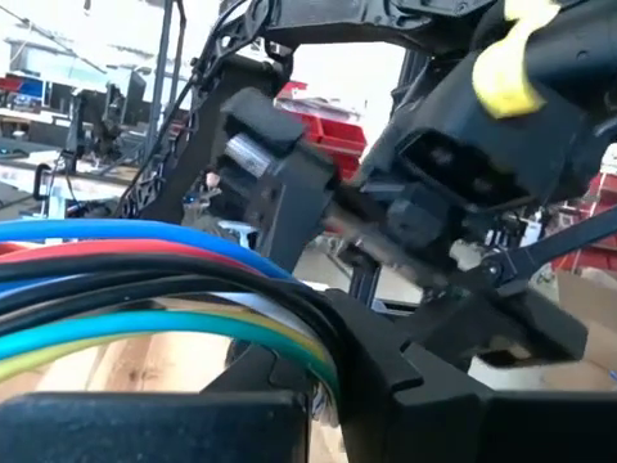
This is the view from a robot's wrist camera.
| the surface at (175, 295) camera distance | 7 centimeters |
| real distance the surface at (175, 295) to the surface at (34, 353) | 2 centimeters |
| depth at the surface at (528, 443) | 4 centimeters |
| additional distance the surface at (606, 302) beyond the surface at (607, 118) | 261 centimeters |
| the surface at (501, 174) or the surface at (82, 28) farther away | the surface at (82, 28) |
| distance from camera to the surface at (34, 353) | 6 centimeters |
